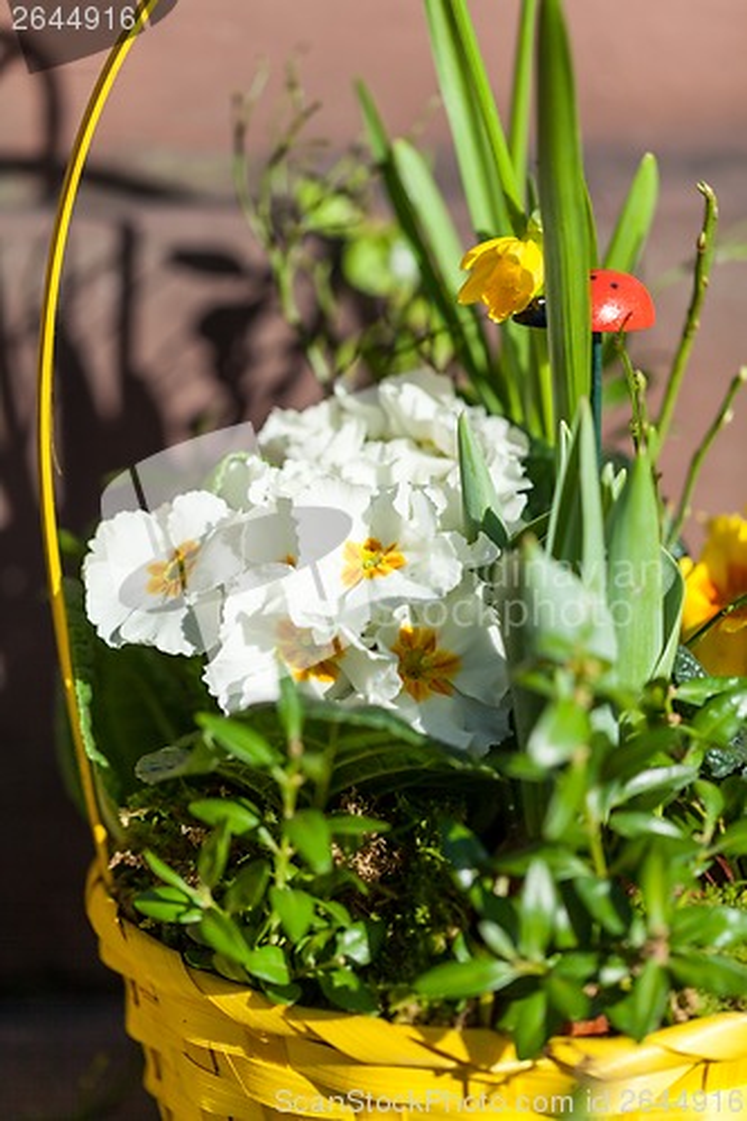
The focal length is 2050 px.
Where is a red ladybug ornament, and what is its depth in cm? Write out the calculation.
Position in the image: (606, 306)
Edge pixels: (514, 317), (651, 301)
Size in the image = √((651 − 514)² + (317 − 301)²) = 138 px
Real size ≈ 3.2 cm
Depth = focal length × real size / size in the image = 2050 × 3.2 / 138 = 47.5 cm
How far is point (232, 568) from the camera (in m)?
0.482
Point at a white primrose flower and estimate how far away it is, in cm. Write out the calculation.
Position in the image: (288, 653)
Edge pixels: (220, 644), (393, 673)
Size in the image = √((393 − 220)² + (673 − 644)²) = 175 px
Real size ≈ 4.0 cm
Depth = focal length × real size / size in the image = 2050 × 4.0 / 175 = 46.9 cm
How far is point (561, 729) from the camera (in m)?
0.394
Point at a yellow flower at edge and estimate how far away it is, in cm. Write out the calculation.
Position in the image: (503, 276)
Edge pixels: (458, 301), (541, 249)
Size in the image = √((541 − 458)² + (301 − 249)²) = 98 px
Real size ≈ 2.3 cm
Depth = focal length × real size / size in the image = 2050 × 2.3 / 98 = 48.1 cm
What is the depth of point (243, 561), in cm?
48.3
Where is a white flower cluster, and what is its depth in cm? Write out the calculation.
Position in the image: (330, 561)
Edge pixels: (88, 588), (514, 525)
Size in the image = √((514 − 88)² + (588 − 525)²) = 431 px
Real size ≈ 10.1 cm
Depth = focal length × real size / size in the image = 2050 × 10.1 / 431 = 48.0 cm
